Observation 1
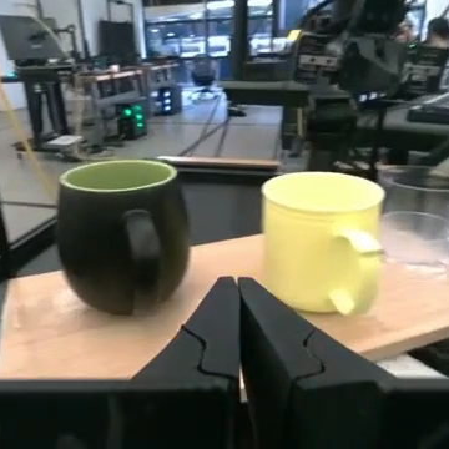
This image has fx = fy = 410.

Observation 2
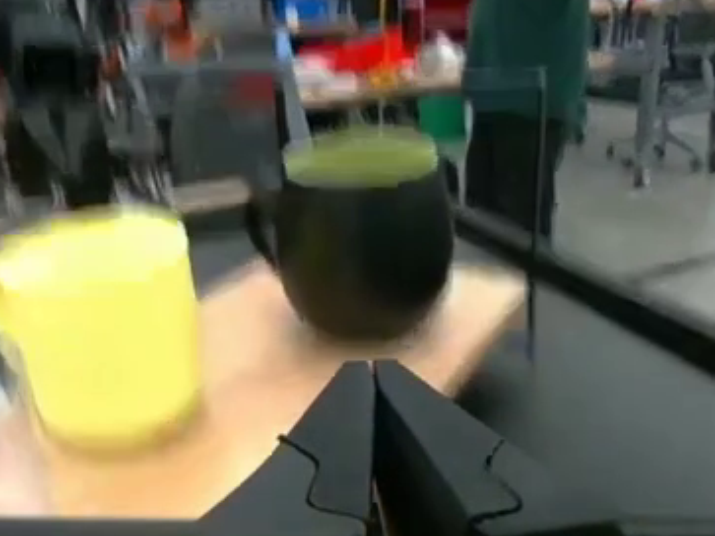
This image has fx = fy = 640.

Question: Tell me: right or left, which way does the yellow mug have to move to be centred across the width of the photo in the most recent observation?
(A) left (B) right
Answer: (B) right

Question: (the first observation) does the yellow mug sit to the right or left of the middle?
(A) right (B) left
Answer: (A) right

